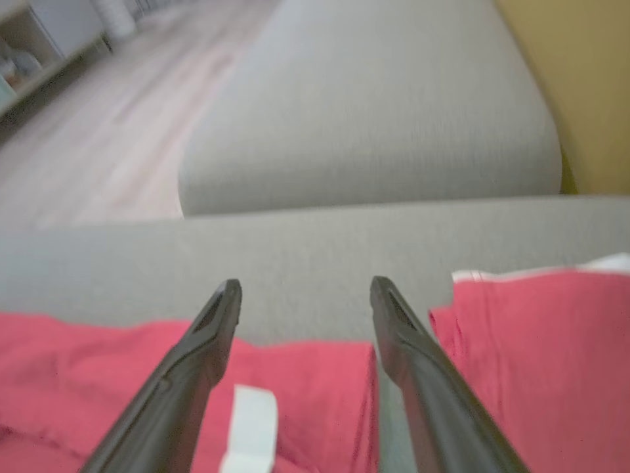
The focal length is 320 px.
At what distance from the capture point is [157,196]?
1068 millimetres

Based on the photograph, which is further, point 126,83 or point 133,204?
point 126,83

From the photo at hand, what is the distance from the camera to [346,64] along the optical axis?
0.545 meters

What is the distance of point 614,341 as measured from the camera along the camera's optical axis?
0.163 metres

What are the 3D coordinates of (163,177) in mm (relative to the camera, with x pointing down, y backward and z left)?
(-211, -1143, 540)

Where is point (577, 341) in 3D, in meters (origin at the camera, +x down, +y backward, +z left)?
(0.053, -0.161, -0.133)

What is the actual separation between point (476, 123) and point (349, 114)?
16.0 cm

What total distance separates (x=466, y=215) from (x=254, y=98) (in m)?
0.403

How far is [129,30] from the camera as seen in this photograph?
2665 mm

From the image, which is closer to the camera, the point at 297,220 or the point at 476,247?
the point at 476,247

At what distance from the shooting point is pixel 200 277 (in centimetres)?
29.2

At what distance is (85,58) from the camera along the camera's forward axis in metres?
2.592

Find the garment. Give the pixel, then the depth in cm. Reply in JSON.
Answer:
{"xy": [77, 355], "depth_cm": 22.2}

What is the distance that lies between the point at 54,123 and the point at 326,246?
2.171m

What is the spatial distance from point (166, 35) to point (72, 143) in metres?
1.379

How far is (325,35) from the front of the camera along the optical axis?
0.644m

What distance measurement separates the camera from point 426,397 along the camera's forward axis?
0.066 metres

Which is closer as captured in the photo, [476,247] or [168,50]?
[476,247]
